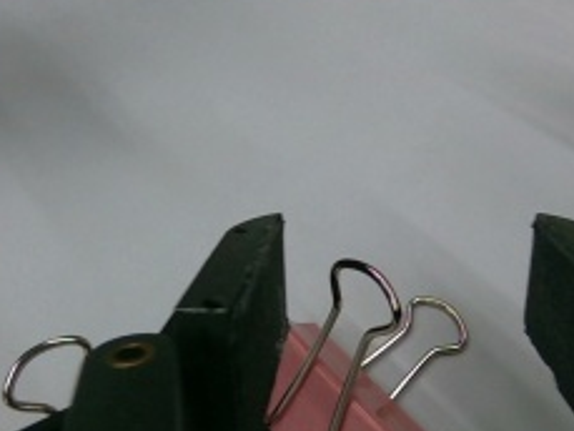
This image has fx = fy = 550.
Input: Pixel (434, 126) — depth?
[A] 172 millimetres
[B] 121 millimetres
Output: A
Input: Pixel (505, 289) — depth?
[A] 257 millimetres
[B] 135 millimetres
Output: B
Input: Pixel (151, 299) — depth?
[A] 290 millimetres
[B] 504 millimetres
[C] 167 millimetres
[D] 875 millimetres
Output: C
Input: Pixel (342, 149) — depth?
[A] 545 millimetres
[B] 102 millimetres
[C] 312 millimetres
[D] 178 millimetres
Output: D
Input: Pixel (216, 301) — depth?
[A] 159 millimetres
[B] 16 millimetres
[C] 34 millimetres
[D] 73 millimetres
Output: D
